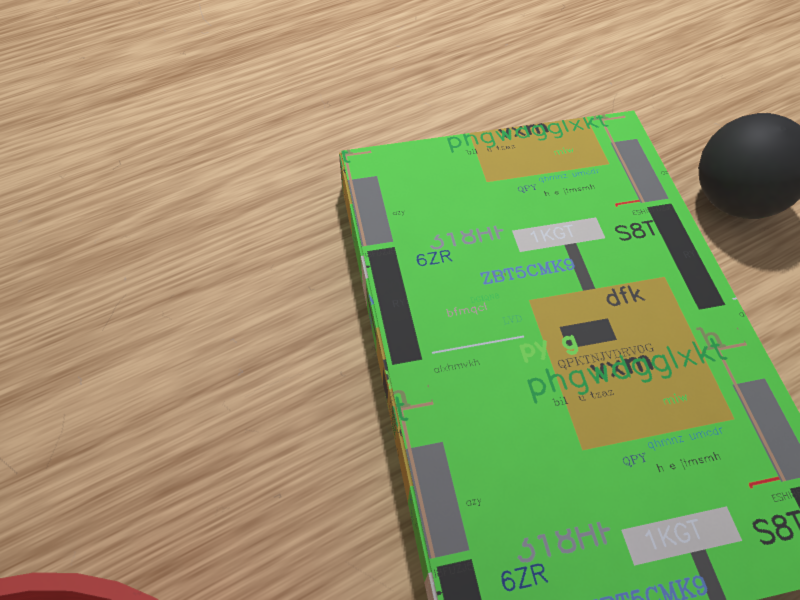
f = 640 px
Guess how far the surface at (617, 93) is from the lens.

31.6 cm.

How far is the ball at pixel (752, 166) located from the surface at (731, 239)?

3.7 cm.

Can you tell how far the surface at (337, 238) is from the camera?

26.8 cm.

